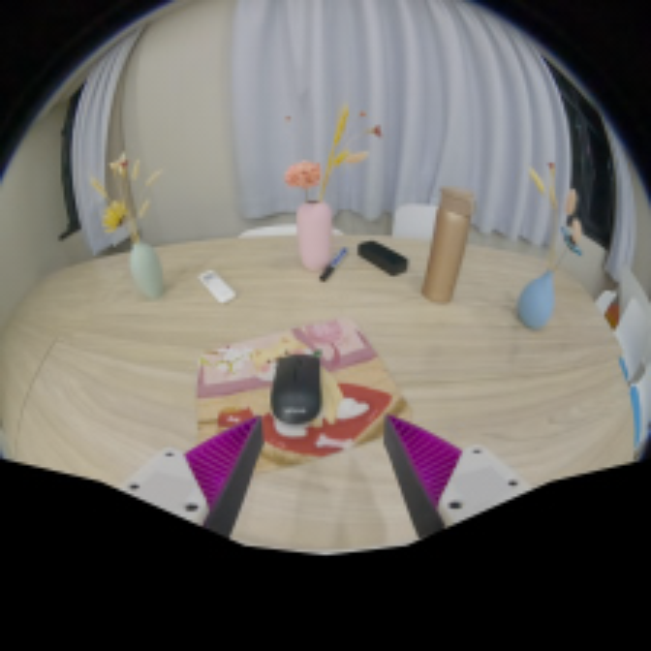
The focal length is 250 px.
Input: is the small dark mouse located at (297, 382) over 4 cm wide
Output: yes
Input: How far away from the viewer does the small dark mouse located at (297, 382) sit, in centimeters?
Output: around 28.5 cm
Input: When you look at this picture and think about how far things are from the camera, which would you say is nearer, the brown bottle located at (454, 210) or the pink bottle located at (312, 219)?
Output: the brown bottle
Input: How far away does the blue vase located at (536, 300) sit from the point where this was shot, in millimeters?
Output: around 351 mm
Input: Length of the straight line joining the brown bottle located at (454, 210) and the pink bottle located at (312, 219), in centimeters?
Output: around 26.1 cm
